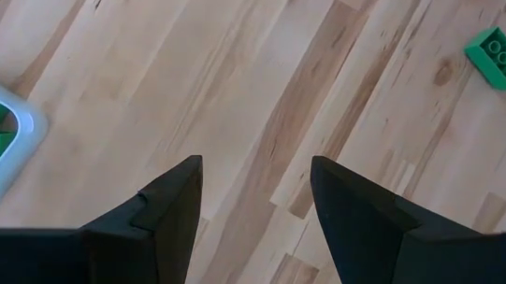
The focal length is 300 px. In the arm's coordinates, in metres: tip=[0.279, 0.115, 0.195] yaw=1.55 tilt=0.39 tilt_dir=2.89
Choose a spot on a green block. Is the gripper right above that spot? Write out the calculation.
Green block: pixel (492, 53)
Where the gripper would land: (226, 142)
Gap right in the image ~ 0.294 m
Gap up in the image ~ 0.095 m
Image right, in the arm's axes = (cos(yaw), sin(yaw)) = (cos(1.55), sin(1.55)) = (0.021, 1.000)
Image up, in the arm's axes = (-sin(yaw), cos(yaw)) = (-1.000, 0.021)
Move = gap right * image right + gap up * image up = 0.294 * (0.021, 1.000) + 0.095 * (-1.000, 0.021) = (-0.089, 0.296) m
New position = tip + move = (0.279, 0.115) + (-0.089, 0.296) = (0.190, 0.411) m
Length of the move = sqrt((-0.089)**2 + 0.296**2) = 0.309 m
Lined up (within 0.02 m)? 0.309 >= 0.02, so no
